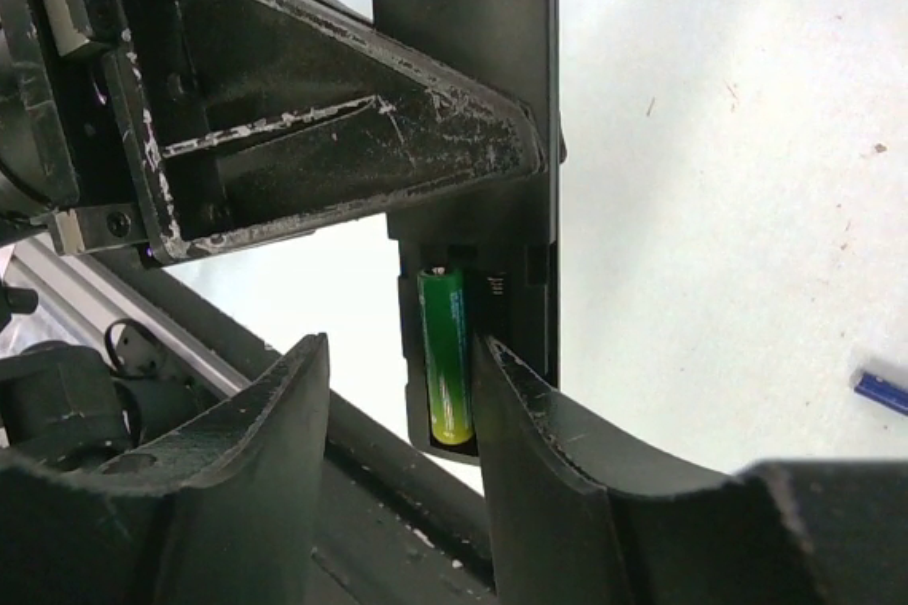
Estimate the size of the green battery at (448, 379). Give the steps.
Actual span ≈ 4.3 cm
Opposite edges: (439, 267), (454, 445)
Span in the image = sqrt((454 - 439)^2 + (445 - 267)^2) = 179 px
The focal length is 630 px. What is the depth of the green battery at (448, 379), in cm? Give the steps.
Distance from the camera = focal length * actual span / span in the image = 630 * 4.3 / 179 = 15.1 cm
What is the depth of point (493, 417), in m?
0.117
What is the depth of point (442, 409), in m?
0.147
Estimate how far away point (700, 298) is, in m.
0.312
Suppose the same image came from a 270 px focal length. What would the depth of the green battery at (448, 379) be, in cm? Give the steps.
Distance from the camera = focal length * actual span / span in the image = 270 * 4.3 / 179 = 6.5 cm
